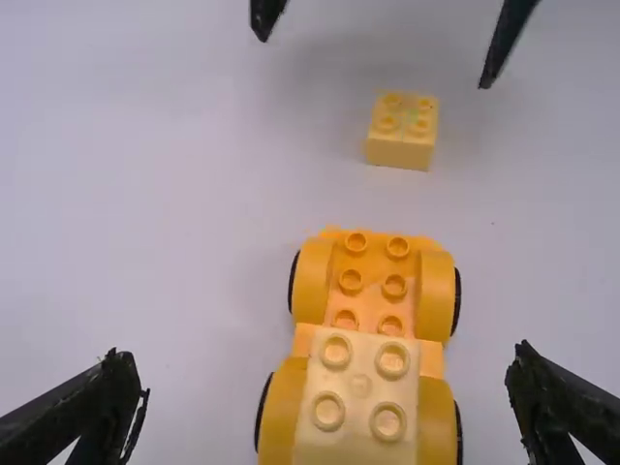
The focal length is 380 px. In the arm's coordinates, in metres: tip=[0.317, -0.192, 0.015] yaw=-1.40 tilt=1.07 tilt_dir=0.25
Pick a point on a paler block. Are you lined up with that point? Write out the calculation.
Paler block: at (361, 426)
Going straight down, the gripper lands at: (327, 386)
Gap right in the picture ≈ 0.009 m
Gap up in the picture ≈ -0.010 m
Picture right, in the arm's axes = (cos(yaw), sin(yaw)) = (cos(-1.40), sin(-1.40)) = (0.170, -0.985)
Picture up, in the arm's axes = (-sin(yaw), cos(yaw)) = (0.985, 0.170)
Move = gap right × picture right + gap up × picture up = 0.009 × (0.170, -0.985) + (-0.010) × (0.985, 0.170) = (-0.008, -0.011) m
Target = tip + move = (0.317, -0.192) + (-0.008, -0.011) = (0.309, -0.203) m
Distance to move = √((-0.008)² + (-0.011)²) = 0.014 m
Lined up (within 0.02 m)? 0.014 < 0.02, so yes
